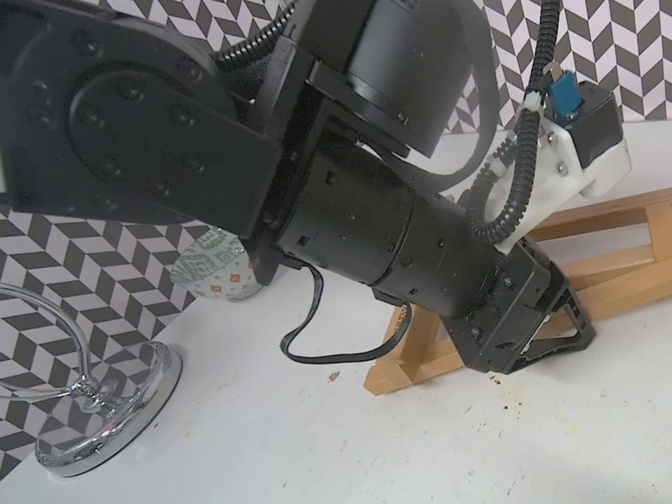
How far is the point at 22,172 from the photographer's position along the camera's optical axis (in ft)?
0.597

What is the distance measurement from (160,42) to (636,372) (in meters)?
0.275

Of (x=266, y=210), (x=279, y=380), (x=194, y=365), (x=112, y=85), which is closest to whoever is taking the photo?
(x=112, y=85)

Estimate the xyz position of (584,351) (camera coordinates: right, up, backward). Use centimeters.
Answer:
(16.5, -6.1, -27.7)

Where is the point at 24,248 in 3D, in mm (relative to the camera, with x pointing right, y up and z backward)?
(-311, -5, -609)

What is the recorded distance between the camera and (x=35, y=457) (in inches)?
21.05

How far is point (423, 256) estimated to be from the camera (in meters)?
0.233

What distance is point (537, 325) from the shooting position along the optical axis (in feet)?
0.856

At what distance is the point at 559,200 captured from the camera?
0.244 metres

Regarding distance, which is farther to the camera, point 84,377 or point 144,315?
point 144,315

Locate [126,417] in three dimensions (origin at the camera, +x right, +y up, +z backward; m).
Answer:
(-0.184, -0.146, -0.482)

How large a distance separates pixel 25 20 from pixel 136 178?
4.5cm

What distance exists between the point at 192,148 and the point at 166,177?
1.3 cm

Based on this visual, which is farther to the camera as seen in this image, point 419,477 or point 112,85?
point 419,477

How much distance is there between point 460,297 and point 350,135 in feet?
0.325

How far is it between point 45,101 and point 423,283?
0.500 feet

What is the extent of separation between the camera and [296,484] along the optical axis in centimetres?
32.6

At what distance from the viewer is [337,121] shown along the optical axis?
20.3cm

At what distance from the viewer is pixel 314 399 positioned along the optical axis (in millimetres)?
383

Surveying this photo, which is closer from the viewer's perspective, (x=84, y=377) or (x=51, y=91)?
(x=51, y=91)

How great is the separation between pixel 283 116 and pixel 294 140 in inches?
0.44

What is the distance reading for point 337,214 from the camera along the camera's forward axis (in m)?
0.212

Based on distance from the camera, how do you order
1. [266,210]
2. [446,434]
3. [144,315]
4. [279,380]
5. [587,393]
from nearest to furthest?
[266,210] → [587,393] → [446,434] → [279,380] → [144,315]
